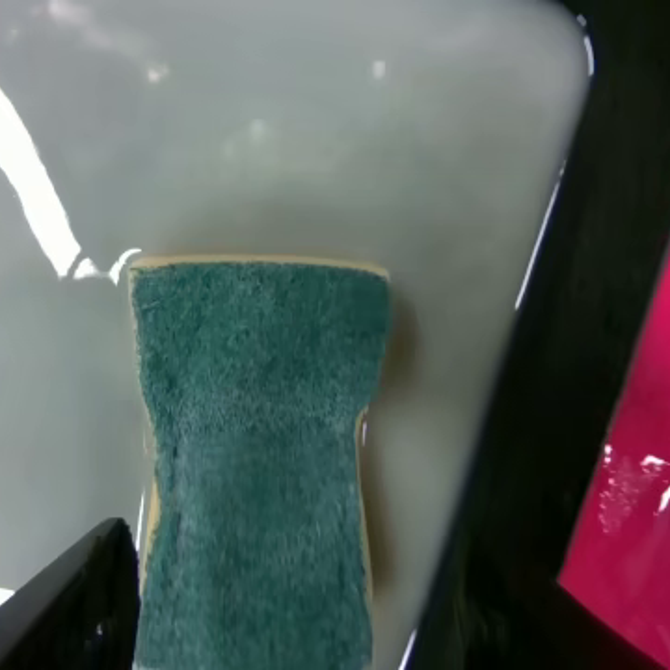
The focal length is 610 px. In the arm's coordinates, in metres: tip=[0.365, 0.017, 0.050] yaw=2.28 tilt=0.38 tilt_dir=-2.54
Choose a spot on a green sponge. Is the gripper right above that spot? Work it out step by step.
Green sponge: pixel (261, 328)
Where the gripper would land: (286, 486)
Offset right in the image ~ -0.006 m
Offset up in the image ~ 0.033 m
Image right, in the arm's axes = (cos(yaw), sin(yaw)) = (cos(2.28), sin(2.28)) = (-0.651, 0.759)
Image up, in the arm's axes = (-sin(yaw), cos(yaw)) = (-0.759, -0.651)
Move = offset right * image right + offset up * image up = -0.006 * (-0.651, 0.759) + 0.033 * (-0.759, -0.651) = (-0.021, -0.026) m
Goal = tip + move = (0.365, 0.017) + (-0.021, -0.026) = (0.344, -0.009) m
Length of the move = sqrt((-0.021)**2 + (-0.026)**2) = 0.033 m
Lined up (within 0.02 m)? 0.033 >= 0.02, so no
